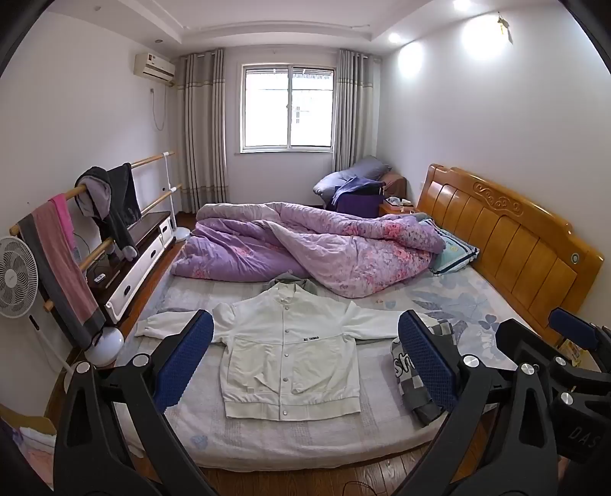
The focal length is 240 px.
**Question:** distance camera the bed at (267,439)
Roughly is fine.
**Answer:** 53 cm.

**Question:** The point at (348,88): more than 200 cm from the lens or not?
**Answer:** Yes.

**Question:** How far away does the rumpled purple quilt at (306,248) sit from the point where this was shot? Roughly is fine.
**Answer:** 130 cm.

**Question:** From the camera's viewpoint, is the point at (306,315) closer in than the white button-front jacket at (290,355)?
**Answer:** No.

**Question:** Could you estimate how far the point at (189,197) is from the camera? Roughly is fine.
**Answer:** 342 cm.

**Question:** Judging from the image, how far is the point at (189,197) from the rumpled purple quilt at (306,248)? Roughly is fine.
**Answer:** 294 cm.

